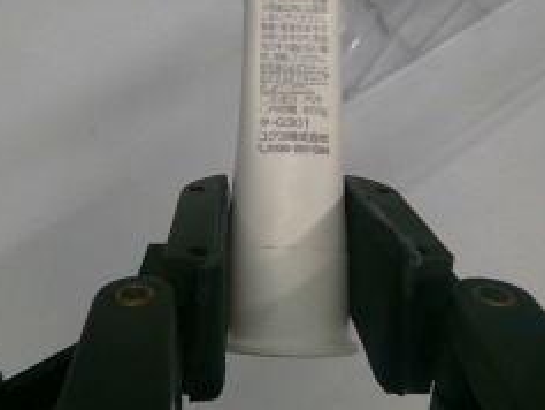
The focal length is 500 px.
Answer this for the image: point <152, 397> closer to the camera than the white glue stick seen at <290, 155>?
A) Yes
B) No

A) Yes

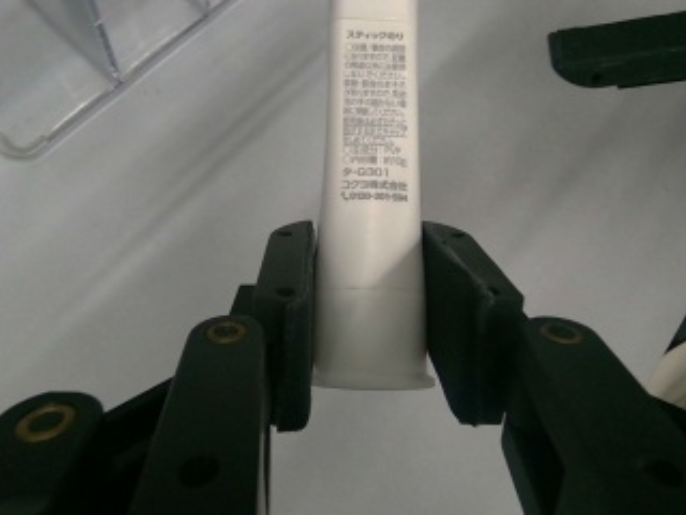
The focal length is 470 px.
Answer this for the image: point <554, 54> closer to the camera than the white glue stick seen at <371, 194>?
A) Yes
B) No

B) No

